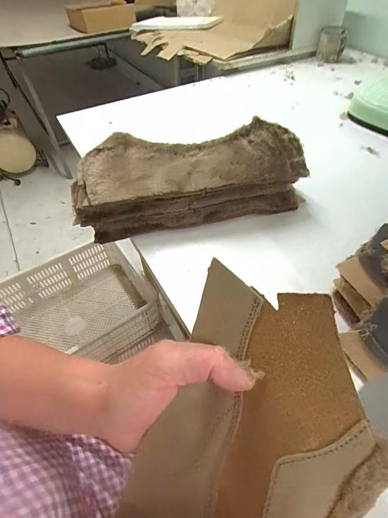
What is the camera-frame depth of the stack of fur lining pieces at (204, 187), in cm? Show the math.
Opposite edges: (71, 194), (304, 154)
Real size across the view: about 39.1 cm
Size in pixels = sqrt((304 - 71)^2 + (194 - 154)^2) = 236 px
Focal length: about 290 px
Depth = focal length * real size / size in pixels = 290 * 39.1 / 236 = 48.0 cm
